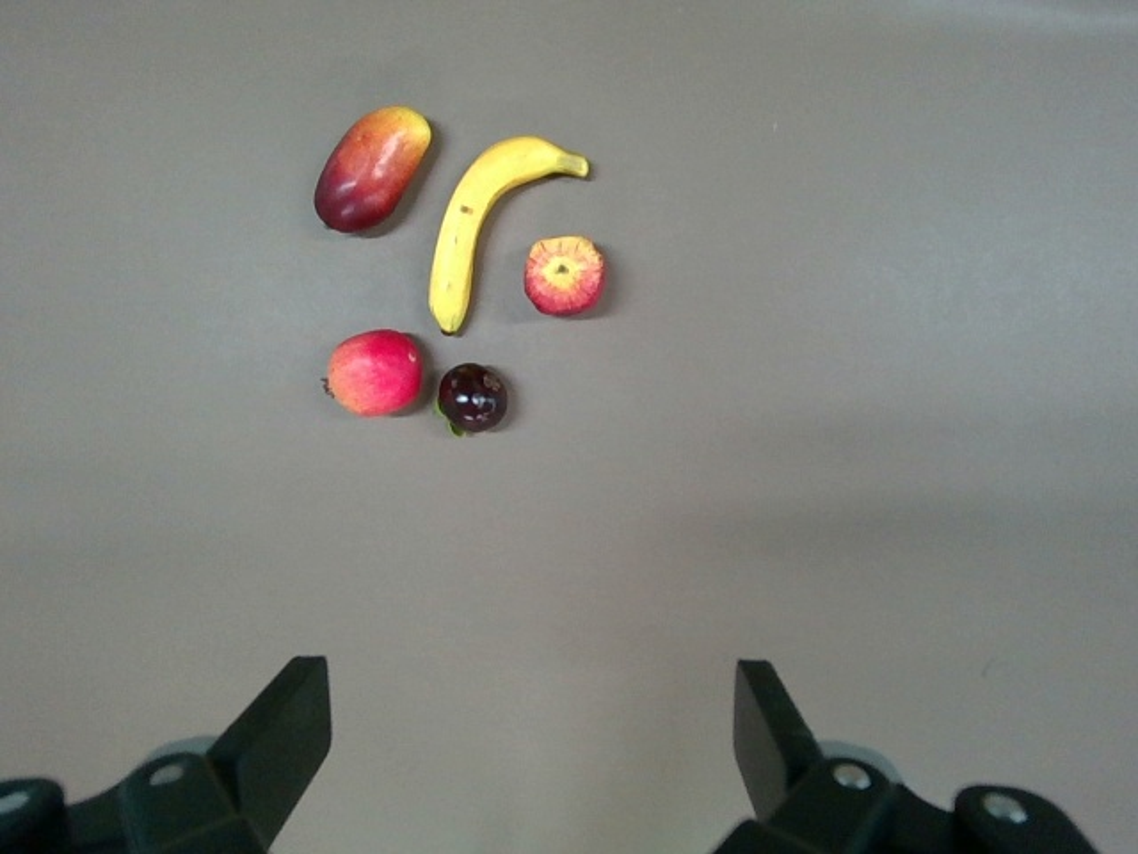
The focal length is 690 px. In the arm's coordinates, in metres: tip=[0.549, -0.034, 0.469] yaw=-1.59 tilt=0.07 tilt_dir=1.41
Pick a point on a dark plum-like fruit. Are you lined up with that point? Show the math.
Dark plum-like fruit: at (472, 399)
Where the gripper would land: (598, 461)
Gap right in the image ≈ -0.104 m
Gap up in the image ≈ 0.060 m
Image right, in the arm's axes = (cos(yaw), sin(yaw)) = (cos(-1.59), sin(-1.59)) = (-0.019, -1.000)
Image up, in the arm's axes = (-sin(yaw), cos(yaw)) = (1.000, -0.019)
Move = gap right × image right + gap up × image up = -0.104 × (-0.019, -1.000) + 0.060 × (1.000, -0.019) = (0.062, 0.103) m
New position = tip + move = (0.549, -0.034) + (0.062, 0.103) = (0.611, 0.069) m
Distance to move = √(0.062² + 0.103²) = 0.120 m
Lined up (within 0.02 m)? 0.120 ≥ 0.02, so no
